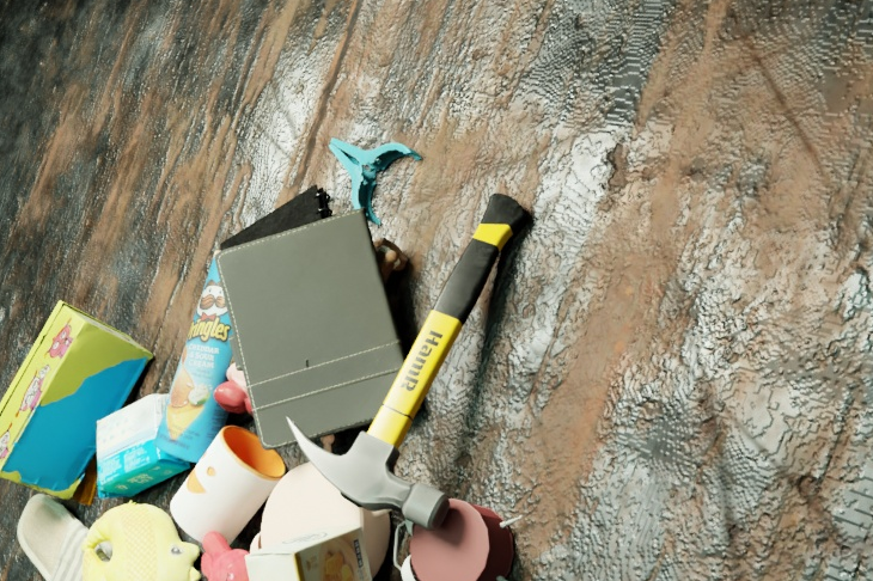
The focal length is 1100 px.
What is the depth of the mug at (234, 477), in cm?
116.8
